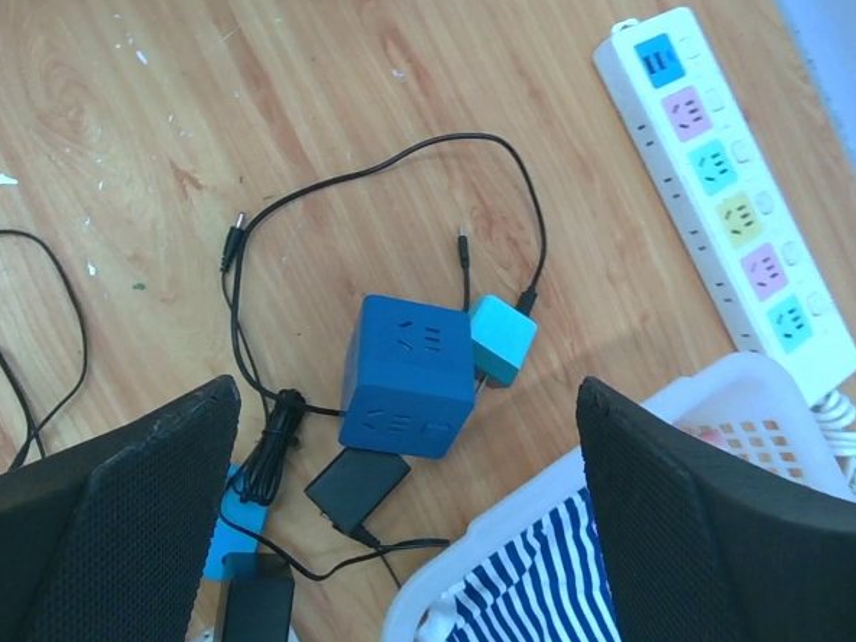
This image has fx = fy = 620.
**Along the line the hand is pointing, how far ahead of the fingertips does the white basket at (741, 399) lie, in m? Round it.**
Around 0.11 metres forward.

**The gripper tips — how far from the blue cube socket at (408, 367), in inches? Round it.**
About 6 inches from the blue cube socket at (408, 367).

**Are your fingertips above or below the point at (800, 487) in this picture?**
In the picture, the fingertips are above the point at (800, 487).

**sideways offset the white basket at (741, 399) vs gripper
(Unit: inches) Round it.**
Maybe 7 inches to the right.

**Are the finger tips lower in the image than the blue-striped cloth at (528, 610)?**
No.

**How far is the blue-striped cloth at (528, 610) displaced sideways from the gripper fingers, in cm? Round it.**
Estimate: 6 centimetres to the right.

